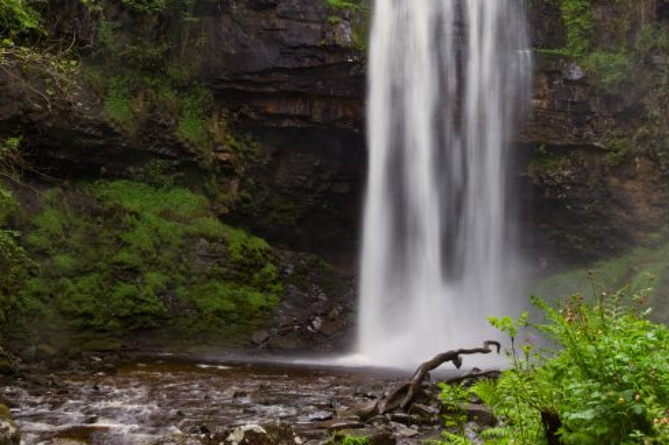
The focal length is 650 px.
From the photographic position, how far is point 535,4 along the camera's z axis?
18335 mm

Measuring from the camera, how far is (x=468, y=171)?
18.4m

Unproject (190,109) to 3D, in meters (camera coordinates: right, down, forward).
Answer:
(-4.09, -3.19, 18.09)

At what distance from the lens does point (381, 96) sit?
17.8m

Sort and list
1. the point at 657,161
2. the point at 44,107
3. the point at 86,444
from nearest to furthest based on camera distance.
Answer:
the point at 86,444, the point at 44,107, the point at 657,161

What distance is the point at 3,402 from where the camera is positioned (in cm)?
845

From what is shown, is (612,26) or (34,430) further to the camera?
(612,26)

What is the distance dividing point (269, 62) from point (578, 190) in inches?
366

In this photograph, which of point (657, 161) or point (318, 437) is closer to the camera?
point (318, 437)

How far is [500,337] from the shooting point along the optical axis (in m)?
18.4

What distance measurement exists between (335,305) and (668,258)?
876cm

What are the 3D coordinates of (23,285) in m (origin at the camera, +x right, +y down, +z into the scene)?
(-6.62, 1.36, 13.56)

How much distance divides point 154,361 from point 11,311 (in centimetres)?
307

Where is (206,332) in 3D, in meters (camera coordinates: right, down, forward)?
(-3.05, 2.60, 15.54)

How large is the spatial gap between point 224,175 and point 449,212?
643 cm

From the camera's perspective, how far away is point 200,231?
1711 centimetres

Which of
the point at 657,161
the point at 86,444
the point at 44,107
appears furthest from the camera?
the point at 657,161

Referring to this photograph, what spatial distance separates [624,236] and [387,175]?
683 cm

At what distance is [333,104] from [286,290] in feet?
17.1

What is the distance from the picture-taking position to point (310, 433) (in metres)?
7.48

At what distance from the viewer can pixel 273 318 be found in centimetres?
1671

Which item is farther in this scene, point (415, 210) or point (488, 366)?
point (415, 210)

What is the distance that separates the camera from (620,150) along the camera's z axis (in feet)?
60.1
